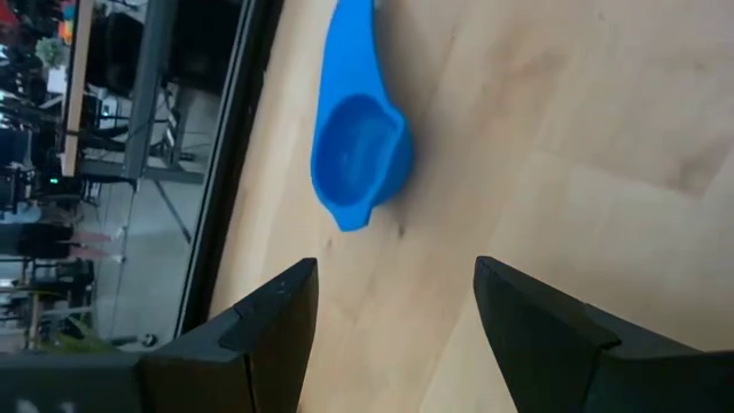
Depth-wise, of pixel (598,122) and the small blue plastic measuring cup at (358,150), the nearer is pixel (598,122).
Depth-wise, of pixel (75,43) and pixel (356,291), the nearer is pixel (356,291).
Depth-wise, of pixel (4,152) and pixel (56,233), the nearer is pixel (4,152).
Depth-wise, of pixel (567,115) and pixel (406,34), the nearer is pixel (567,115).
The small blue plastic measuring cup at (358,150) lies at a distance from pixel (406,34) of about 2.3 inches.
